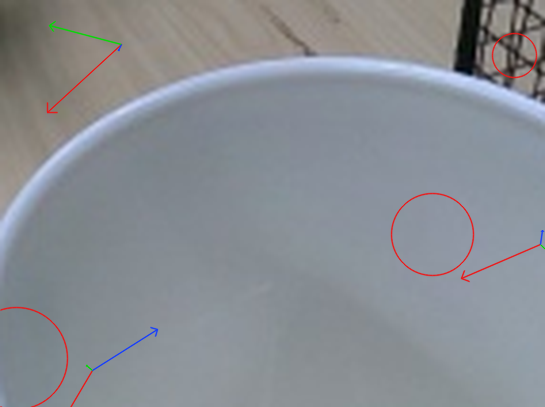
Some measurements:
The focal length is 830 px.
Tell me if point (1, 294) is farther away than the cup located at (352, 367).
no
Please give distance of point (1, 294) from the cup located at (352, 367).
around 0.059 meters
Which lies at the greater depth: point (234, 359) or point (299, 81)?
point (234, 359)
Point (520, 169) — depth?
around 0.087 meters
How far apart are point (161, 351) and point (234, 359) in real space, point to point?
around 0.015 meters
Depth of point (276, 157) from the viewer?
around 0.094 meters
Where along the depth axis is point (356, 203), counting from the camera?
around 0.098 meters
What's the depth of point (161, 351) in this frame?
around 0.098 meters
